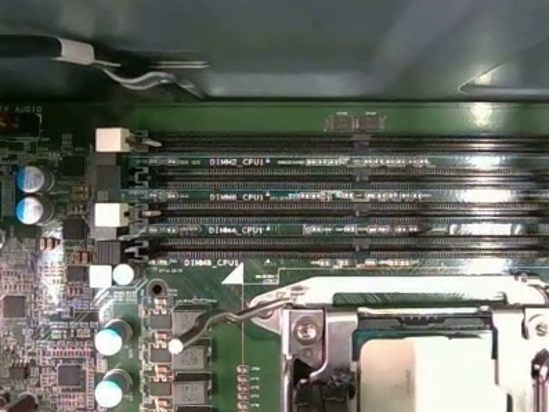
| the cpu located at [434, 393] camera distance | 16 centimetres |
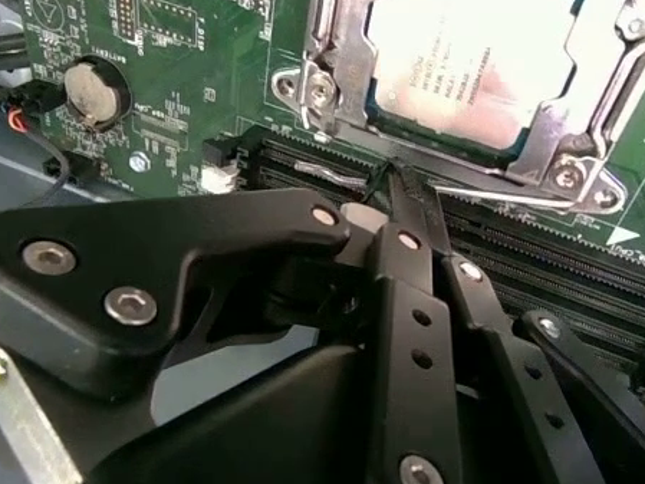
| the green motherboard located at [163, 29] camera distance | 17 centimetres |
